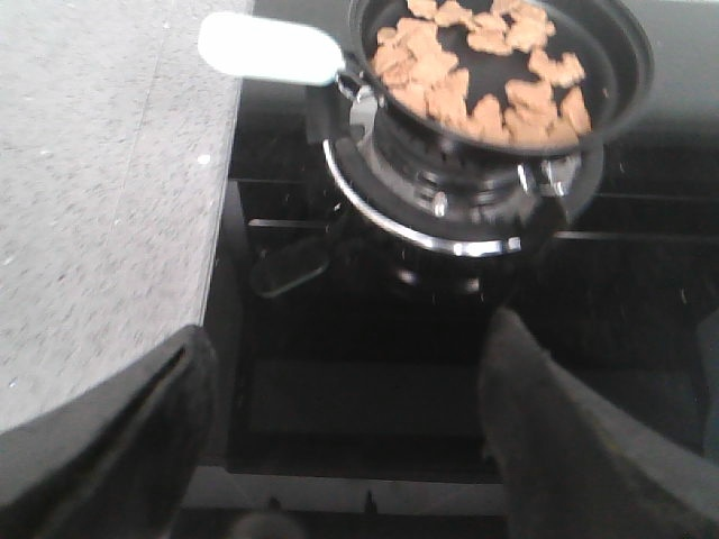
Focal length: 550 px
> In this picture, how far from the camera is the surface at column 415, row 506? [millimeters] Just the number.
252
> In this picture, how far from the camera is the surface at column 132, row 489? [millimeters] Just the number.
80
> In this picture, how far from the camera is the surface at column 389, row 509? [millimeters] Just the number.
251
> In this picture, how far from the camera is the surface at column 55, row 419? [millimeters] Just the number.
74
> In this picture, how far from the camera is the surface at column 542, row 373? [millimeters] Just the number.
94
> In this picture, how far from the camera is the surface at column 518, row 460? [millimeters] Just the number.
98
